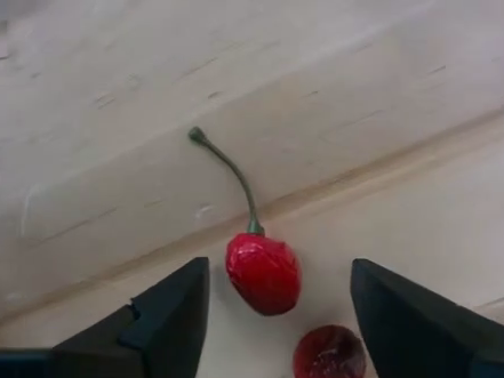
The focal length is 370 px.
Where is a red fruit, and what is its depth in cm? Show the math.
Position in the image: (329, 358)
Opposite edges: (293, 364), (365, 364)
Size in pixels = 365 - 293 = 72 px
Physical size ≈ 2.1 cm
Distance = focal length · physical size / size in pixels = 370 · 2.1 / 72 = 10.8 cm
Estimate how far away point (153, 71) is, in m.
0.099
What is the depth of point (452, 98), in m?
0.098
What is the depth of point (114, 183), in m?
0.108
